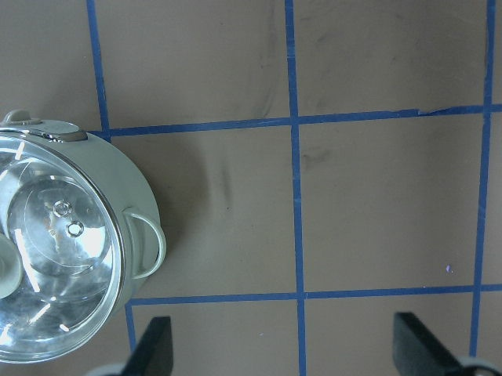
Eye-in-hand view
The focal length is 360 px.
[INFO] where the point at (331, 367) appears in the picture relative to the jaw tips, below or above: below
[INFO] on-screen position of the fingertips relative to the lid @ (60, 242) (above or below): below
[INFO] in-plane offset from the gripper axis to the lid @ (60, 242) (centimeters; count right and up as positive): -24.8, -3.4
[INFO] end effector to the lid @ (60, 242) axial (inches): 11.0
